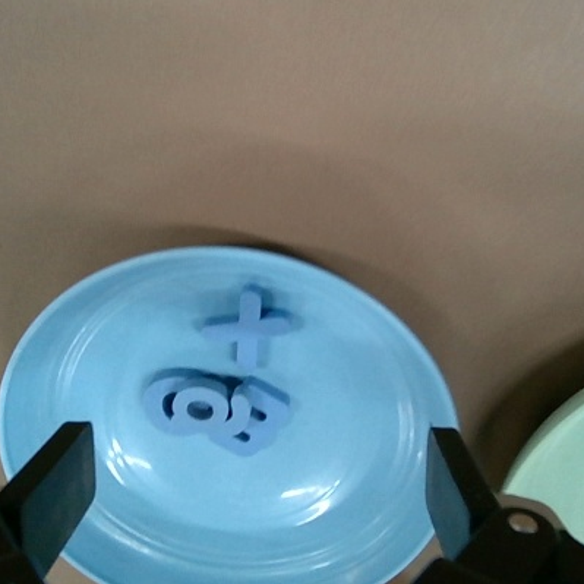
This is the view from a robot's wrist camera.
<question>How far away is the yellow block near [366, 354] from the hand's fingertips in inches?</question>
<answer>No yellow block in view, so I can't say.</answer>
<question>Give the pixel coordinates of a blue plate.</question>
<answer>[119, 366]</answer>
